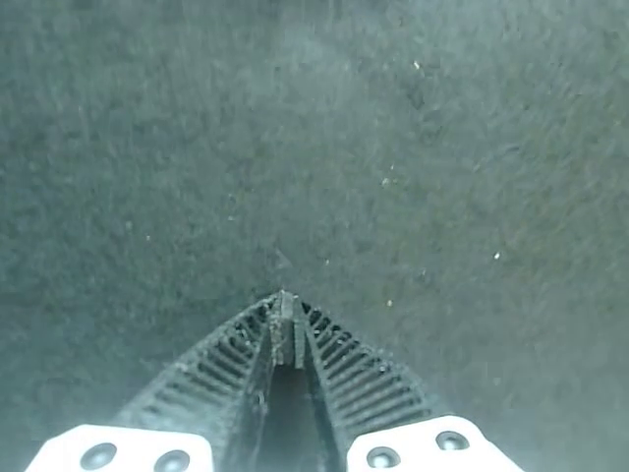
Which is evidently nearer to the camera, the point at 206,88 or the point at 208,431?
the point at 208,431

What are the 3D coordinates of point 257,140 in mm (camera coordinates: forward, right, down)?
(131, -15, -26)

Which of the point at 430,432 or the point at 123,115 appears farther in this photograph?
the point at 123,115

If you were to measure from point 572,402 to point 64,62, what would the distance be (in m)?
0.177

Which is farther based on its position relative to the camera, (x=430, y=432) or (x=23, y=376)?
(x=23, y=376)

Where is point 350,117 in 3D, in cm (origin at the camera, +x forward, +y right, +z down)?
(13.4, 1.2, -3.4)

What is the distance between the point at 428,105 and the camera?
0.447 feet

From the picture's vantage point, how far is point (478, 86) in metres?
0.138

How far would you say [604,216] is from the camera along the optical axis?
13.7 centimetres

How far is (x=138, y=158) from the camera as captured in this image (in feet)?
0.420

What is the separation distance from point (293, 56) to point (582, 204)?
0.323 feet

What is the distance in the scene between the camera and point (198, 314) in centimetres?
12.5

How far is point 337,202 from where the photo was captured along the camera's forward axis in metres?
0.132

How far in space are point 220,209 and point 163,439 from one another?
0.068 m

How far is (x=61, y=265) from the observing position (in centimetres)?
12.4

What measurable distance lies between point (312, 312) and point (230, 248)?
31mm

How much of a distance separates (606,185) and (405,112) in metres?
0.066

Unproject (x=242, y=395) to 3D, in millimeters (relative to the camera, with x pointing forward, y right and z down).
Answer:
(89, -13, 33)

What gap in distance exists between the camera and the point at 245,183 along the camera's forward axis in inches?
5.11

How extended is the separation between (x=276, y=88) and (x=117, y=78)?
4.6cm

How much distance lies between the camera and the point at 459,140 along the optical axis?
0.446ft
